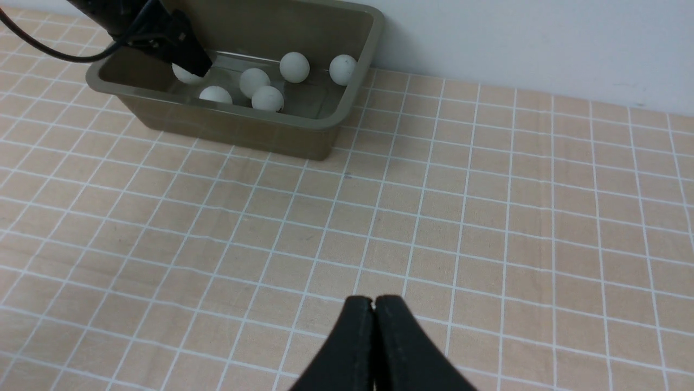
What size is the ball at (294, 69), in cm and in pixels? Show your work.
Actual size ≈ 3.9 cm
Edges: (294, 52), (294, 82)
Size in the image = 82 - 52 = 30 px
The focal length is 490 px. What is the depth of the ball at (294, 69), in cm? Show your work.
Depth = focal length × actual size / size in the image = 490 × 3.9 / 30 = 63.7 cm
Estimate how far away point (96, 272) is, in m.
0.503
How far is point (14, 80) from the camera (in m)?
0.687
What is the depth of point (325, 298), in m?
0.482
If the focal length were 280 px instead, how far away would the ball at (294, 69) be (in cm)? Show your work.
Depth = focal length × actual size / size in the image = 280 × 3.9 / 30 = 36.4 cm
